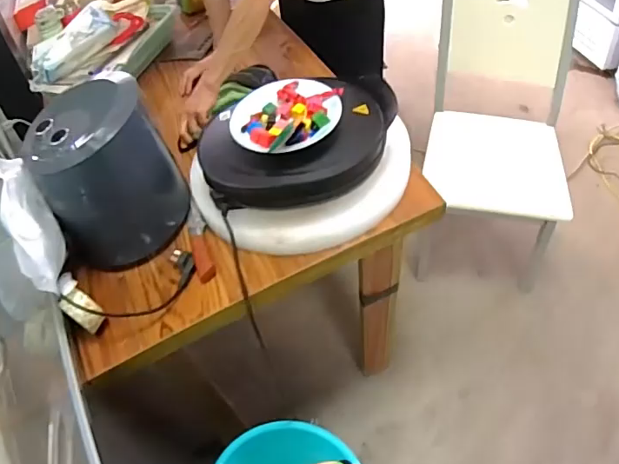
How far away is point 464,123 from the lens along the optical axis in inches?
59.51

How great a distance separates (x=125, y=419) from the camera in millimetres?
901

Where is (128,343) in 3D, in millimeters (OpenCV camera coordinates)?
(-310, 177, 856)

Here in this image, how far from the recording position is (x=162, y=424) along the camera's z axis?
0.996 metres

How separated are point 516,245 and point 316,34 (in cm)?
88.8

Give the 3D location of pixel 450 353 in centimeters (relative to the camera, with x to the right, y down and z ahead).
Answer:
(41.1, 35.4, 149.8)

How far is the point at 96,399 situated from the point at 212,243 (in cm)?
33.6

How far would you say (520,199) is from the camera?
1.262 m

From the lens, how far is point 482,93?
6.490 feet

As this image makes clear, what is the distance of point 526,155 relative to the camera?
139.7 centimetres

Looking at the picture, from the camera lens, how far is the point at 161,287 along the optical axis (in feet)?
2.956

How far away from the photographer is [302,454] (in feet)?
3.569

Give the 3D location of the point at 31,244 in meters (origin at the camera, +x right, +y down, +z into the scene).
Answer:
(-0.427, 0.002, 0.739)

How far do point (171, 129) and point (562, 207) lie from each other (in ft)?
3.144

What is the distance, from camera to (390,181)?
3.106ft

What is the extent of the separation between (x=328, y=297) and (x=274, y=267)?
1.899 feet
